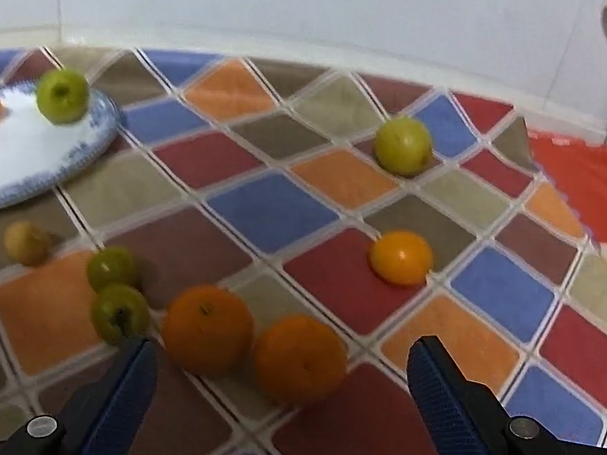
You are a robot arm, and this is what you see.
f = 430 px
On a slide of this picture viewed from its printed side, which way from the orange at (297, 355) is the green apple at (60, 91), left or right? Left
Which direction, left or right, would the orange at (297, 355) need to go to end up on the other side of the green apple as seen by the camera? Left
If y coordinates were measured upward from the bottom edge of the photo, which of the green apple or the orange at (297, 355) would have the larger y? The green apple
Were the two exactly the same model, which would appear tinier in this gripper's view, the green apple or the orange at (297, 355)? The green apple
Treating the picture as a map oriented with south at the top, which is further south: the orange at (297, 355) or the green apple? The green apple
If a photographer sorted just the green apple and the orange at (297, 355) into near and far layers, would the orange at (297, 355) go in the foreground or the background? The foreground
